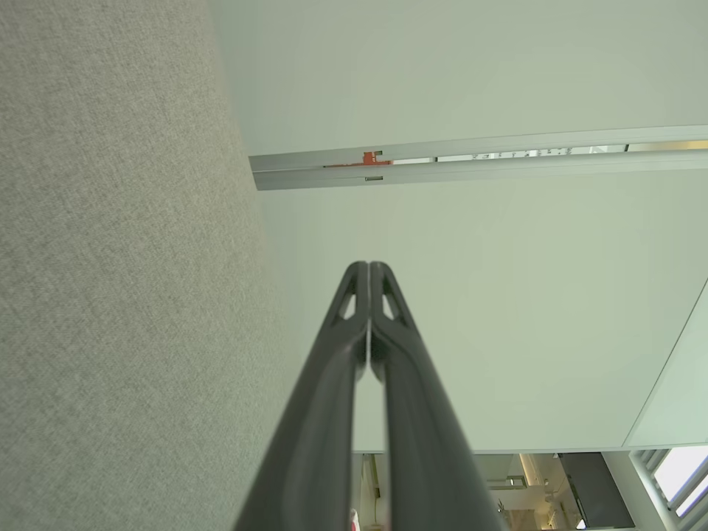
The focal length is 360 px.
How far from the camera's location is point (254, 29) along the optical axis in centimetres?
57.3

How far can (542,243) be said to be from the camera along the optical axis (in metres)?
0.756

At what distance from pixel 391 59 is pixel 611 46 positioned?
1.173 ft

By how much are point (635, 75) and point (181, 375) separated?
78.4 centimetres

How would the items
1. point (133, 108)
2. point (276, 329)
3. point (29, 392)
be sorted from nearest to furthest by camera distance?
1. point (29, 392)
2. point (133, 108)
3. point (276, 329)

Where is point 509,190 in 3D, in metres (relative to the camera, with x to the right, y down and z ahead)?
(0.308, -0.149, 0.696)

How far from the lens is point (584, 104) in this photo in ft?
1.962

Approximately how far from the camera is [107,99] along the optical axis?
0.605 ft

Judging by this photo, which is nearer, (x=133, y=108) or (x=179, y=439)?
(x=133, y=108)

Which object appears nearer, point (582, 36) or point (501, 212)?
point (582, 36)

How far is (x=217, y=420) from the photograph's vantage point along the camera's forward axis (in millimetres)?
283

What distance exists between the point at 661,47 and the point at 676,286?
1.752ft

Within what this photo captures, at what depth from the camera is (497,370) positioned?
3.178ft

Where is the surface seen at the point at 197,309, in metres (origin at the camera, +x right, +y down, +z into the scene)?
(-0.113, 0.031, 0.261)

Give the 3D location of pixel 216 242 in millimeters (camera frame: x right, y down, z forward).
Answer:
(-112, -19, 292)

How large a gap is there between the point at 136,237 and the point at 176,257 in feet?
0.123

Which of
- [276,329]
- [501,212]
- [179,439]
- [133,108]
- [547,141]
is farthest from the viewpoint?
[501,212]

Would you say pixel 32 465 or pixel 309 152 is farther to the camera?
pixel 309 152

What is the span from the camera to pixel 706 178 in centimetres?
65.9

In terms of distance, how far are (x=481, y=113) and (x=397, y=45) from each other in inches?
7.33

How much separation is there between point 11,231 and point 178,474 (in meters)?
0.179

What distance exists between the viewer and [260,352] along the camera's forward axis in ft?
1.226

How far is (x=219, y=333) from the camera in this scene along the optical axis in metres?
0.291
